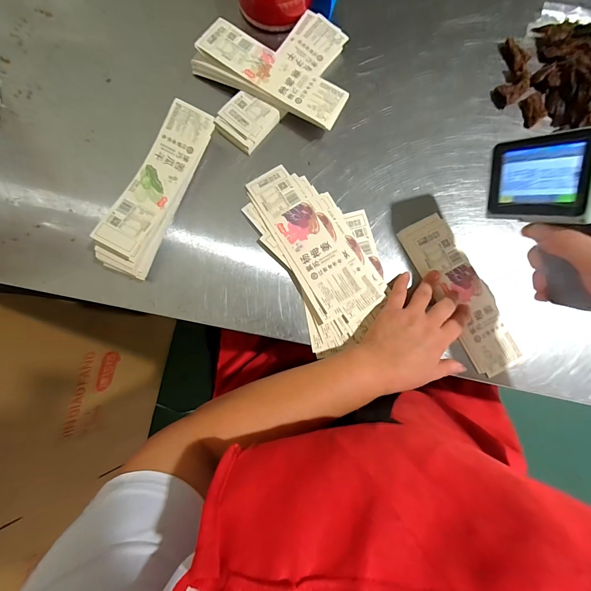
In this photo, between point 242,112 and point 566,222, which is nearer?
point 566,222

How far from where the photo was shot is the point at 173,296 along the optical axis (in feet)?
1.155

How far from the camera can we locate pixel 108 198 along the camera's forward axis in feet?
1.152

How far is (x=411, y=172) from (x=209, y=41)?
27.4 centimetres

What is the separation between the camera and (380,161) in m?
0.392

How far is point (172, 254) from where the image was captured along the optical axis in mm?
350

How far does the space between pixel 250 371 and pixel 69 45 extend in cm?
43.4

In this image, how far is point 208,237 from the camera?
35.8 centimetres

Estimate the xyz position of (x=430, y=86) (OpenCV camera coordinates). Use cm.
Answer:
(17.2, -26.5, 40.0)

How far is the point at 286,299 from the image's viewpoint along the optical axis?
1.193 ft

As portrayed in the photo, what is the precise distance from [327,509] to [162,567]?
0.298 feet

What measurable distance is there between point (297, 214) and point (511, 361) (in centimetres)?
29.4

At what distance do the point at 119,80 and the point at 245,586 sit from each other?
467mm

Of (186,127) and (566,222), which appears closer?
(566,222)

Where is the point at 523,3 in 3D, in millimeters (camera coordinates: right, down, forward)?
(290, -372, 401)

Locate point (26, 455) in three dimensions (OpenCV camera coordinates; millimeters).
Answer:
(-428, 254, 501)

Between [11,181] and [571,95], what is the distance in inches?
25.24

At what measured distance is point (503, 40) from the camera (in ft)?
1.286

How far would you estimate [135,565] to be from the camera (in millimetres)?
158

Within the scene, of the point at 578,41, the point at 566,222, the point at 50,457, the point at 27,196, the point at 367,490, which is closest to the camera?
the point at 367,490

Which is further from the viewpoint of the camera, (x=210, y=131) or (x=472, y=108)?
(x=472, y=108)

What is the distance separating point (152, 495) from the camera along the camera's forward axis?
0.636ft

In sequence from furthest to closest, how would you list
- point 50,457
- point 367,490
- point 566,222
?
1. point 50,457
2. point 566,222
3. point 367,490
